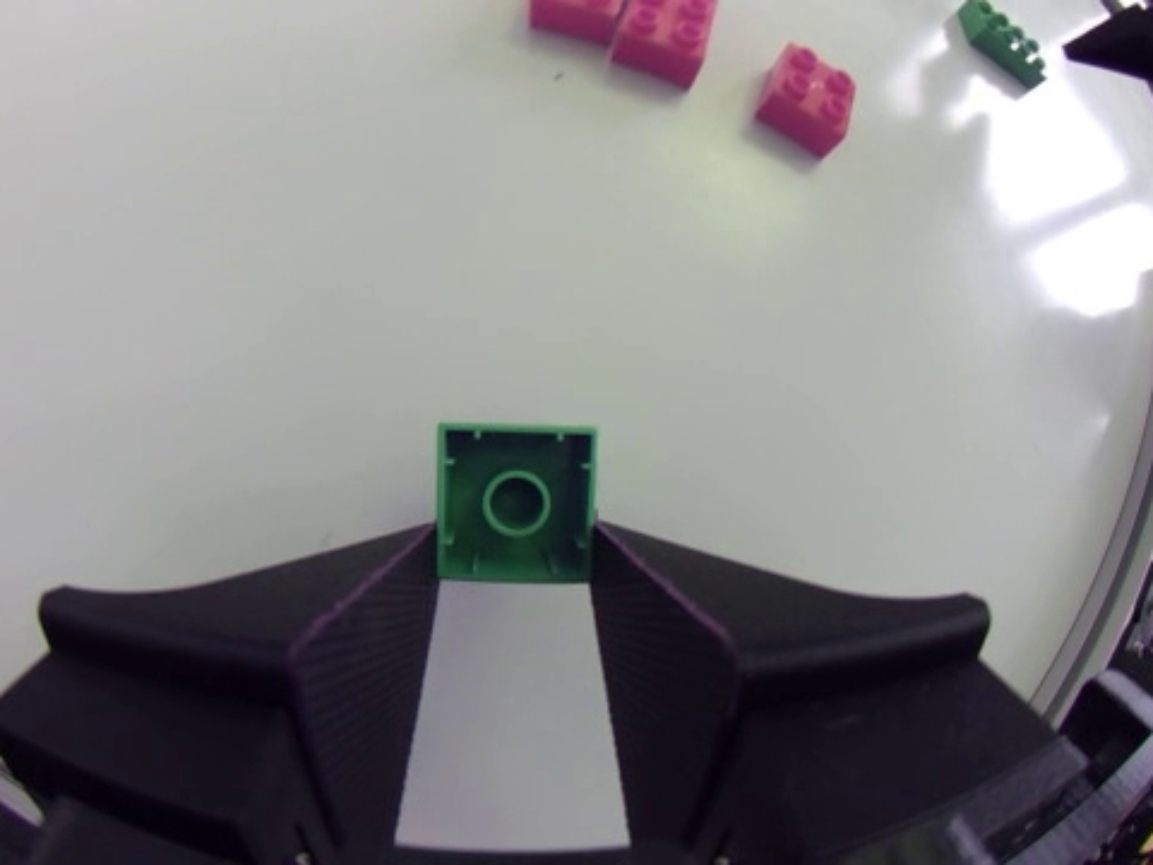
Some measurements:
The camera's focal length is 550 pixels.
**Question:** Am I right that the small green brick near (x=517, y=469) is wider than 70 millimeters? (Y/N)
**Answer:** N

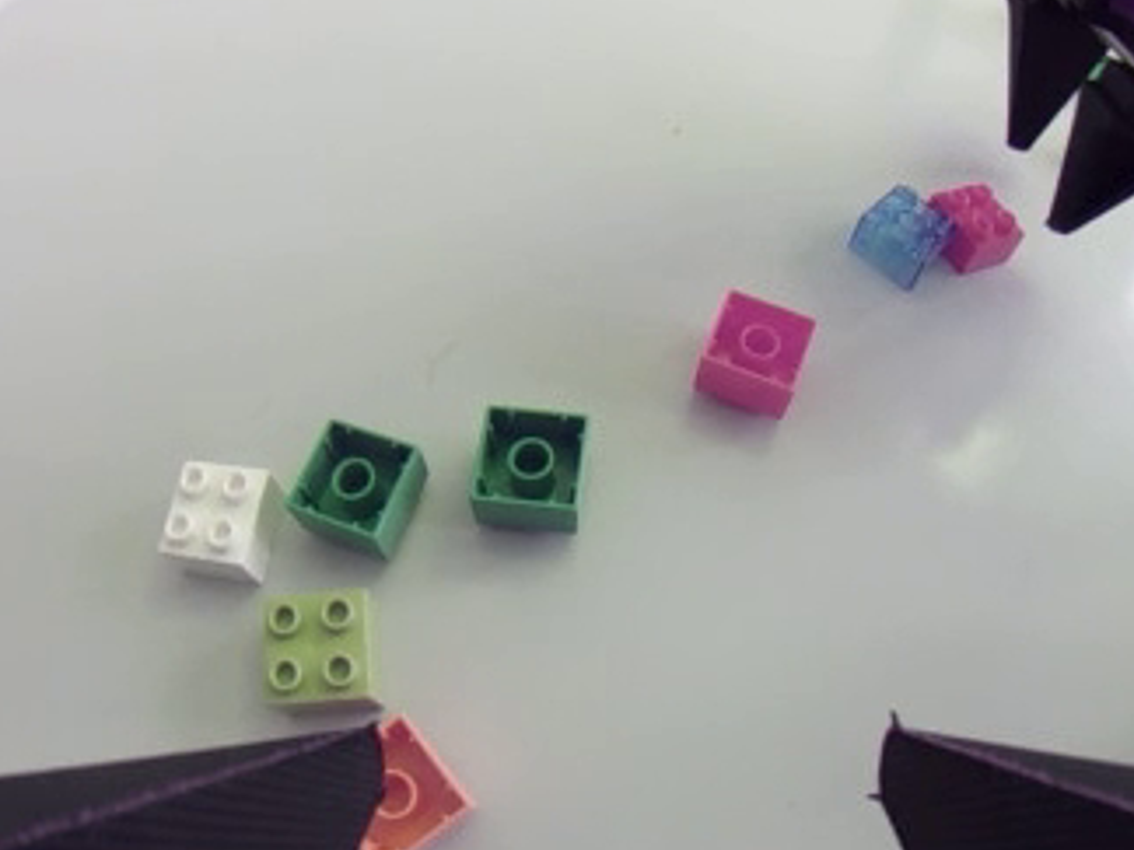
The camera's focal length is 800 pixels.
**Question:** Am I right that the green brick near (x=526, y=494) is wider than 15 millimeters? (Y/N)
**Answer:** Y

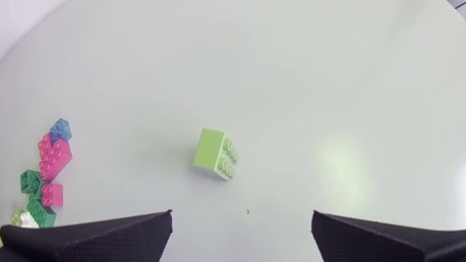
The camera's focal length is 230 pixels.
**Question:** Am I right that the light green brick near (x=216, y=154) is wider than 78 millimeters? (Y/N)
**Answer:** N

